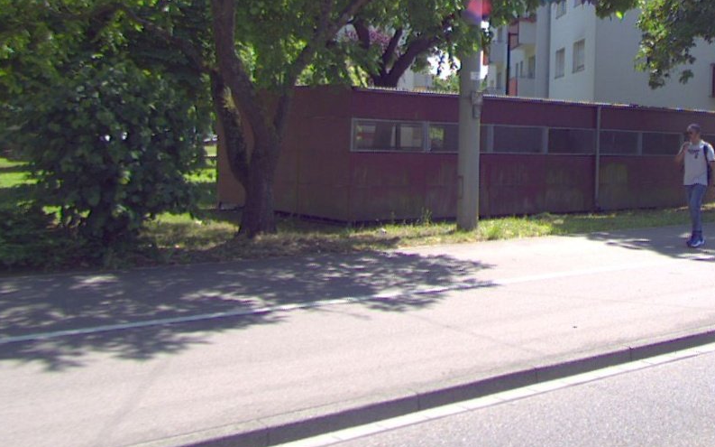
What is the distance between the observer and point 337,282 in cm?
876

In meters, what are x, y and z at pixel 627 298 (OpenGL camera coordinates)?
(2.52, -0.67, -8.21)

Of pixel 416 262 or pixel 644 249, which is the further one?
pixel 644 249

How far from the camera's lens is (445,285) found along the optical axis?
28.6ft

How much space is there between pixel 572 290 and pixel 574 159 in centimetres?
1000

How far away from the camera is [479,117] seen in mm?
13501

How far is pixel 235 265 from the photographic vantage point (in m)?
9.63

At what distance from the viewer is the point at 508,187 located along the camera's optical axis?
17090 mm

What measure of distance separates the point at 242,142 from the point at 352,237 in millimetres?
2017

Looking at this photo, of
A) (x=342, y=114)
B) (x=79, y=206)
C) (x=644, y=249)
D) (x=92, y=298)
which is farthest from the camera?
(x=342, y=114)

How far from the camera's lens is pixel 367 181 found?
49.6 feet

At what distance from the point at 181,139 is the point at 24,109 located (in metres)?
1.60

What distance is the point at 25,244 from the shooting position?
9013 mm

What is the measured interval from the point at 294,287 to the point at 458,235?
439 centimetres

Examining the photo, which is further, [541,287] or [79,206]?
[79,206]

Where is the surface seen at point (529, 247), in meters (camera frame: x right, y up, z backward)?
(2.24, -0.31, -11.52)

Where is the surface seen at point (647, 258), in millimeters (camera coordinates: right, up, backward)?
(3587, -418, -10842)

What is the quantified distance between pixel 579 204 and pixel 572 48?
1999 cm

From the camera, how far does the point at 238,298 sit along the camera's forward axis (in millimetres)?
7905

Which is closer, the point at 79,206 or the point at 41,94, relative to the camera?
the point at 79,206

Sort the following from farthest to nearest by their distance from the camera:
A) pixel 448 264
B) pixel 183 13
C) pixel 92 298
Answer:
pixel 183 13, pixel 448 264, pixel 92 298

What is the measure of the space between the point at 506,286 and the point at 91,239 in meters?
4.23

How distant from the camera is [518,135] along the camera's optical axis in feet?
56.2
